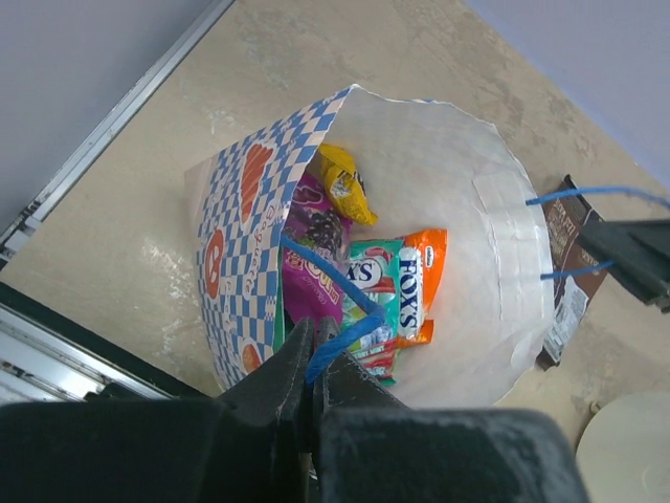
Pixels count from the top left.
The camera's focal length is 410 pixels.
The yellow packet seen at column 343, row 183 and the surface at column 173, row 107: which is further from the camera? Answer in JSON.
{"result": "surface at column 173, row 107"}
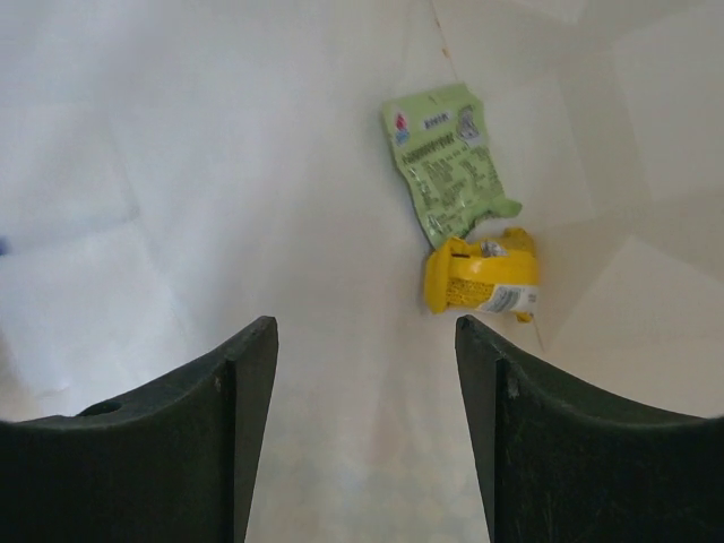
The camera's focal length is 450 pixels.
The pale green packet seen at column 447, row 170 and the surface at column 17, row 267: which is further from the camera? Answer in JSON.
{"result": "pale green packet seen at column 447, row 170"}
